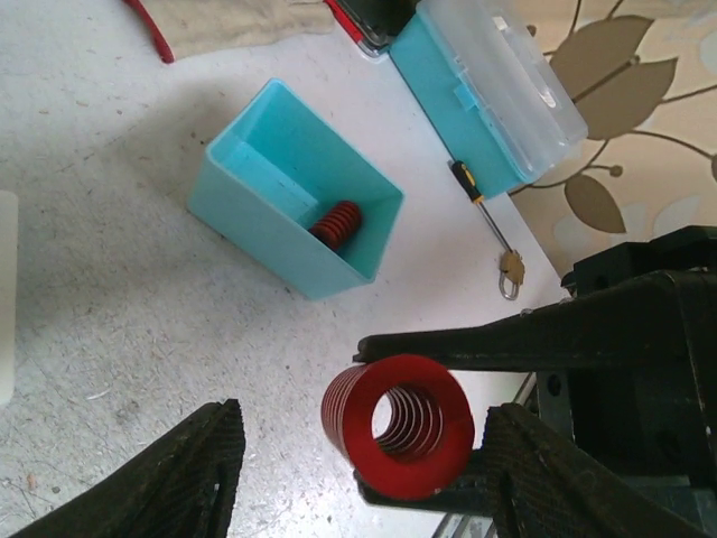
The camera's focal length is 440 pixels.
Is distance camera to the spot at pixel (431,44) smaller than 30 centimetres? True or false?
False
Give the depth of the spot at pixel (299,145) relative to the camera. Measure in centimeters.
36.6 centimetres
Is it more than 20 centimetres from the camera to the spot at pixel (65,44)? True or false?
True
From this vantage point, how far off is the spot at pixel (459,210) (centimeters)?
55.8 centimetres
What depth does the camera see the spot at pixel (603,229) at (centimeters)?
65.3 centimetres
